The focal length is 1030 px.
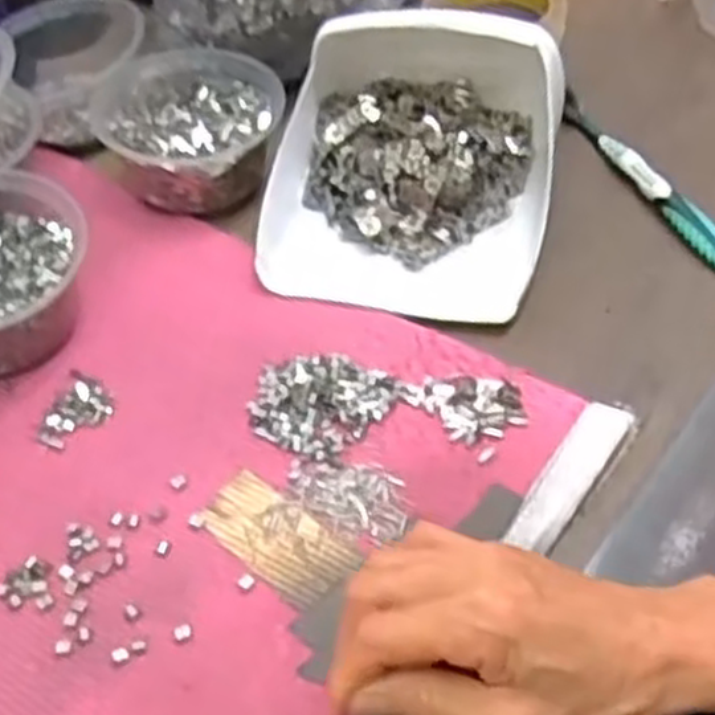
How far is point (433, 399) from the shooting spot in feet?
1.641

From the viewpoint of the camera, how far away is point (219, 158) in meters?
0.579

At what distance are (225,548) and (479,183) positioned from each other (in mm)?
265

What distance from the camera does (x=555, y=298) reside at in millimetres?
548

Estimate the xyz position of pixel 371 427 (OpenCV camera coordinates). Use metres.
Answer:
(0.007, 0.033, 0.493)

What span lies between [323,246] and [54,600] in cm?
24.7

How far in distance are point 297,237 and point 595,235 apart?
0.167m

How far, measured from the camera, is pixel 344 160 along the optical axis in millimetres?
594

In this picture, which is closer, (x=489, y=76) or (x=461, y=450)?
(x=461, y=450)

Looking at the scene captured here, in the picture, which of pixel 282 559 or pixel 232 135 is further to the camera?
pixel 232 135

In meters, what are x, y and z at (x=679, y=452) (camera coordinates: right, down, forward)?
(0.149, 0.044, 0.483)

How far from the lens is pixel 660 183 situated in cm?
59.1

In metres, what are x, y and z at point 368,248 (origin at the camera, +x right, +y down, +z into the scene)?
(0.006, -0.061, 0.577)

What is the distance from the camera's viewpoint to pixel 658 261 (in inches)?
22.45

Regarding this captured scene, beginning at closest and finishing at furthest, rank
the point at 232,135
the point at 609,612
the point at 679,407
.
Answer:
the point at 609,612 < the point at 679,407 < the point at 232,135

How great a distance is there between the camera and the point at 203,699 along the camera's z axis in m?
0.408

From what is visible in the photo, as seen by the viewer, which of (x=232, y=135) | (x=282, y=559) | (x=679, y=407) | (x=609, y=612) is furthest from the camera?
(x=232, y=135)

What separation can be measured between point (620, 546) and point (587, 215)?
8.82 inches

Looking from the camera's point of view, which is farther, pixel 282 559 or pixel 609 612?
pixel 282 559

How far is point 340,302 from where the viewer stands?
1.819 ft

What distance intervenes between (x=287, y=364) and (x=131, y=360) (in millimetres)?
84

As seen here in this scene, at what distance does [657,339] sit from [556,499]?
0.391 feet

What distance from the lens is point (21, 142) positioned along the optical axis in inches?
22.40
